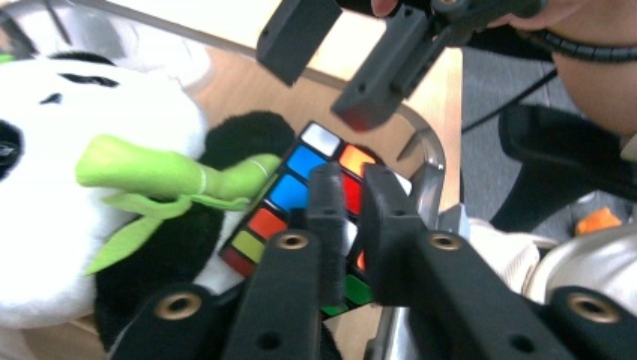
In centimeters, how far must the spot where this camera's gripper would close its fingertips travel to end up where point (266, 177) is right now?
5.7

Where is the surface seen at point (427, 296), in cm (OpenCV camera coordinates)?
(2.2, 2.3, 6.5)

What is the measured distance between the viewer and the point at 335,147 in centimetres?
13.0

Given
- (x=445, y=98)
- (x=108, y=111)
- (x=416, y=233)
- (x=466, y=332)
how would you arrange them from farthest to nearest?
1. (x=445, y=98)
2. (x=108, y=111)
3. (x=416, y=233)
4. (x=466, y=332)

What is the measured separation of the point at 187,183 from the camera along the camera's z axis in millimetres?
123

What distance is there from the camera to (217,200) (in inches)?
5.26

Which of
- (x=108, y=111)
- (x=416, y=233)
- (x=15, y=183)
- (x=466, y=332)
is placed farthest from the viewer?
(x=108, y=111)

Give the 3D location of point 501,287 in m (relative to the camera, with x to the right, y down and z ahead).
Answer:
(0.032, 0.019, 0.056)

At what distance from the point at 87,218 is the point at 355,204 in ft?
0.33

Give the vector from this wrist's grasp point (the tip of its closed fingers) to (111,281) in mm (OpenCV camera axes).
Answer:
(-90, 32, 13)

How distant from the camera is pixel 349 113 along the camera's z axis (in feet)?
0.36

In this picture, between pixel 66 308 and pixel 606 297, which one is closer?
pixel 606 297

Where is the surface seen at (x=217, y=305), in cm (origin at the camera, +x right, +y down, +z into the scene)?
(-1.8, 2.2, 5.8)

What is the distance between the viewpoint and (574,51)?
20.2 centimetres

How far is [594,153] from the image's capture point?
1.032 ft

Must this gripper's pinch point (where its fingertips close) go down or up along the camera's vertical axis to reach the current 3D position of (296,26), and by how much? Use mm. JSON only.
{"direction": "up", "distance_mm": 70}

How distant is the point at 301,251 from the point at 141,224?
0.251 feet

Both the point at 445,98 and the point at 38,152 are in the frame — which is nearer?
the point at 38,152

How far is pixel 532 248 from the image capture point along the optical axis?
12.12 inches

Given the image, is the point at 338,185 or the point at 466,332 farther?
the point at 338,185

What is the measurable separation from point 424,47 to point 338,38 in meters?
0.31

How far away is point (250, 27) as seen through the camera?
392 mm

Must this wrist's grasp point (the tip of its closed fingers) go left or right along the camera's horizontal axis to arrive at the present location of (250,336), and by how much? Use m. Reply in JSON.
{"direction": "left", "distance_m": 0.020}

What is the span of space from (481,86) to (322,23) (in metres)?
1.35

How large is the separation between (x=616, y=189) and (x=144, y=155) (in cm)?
39.8

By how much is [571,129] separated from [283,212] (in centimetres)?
35.1

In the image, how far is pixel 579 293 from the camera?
59 mm
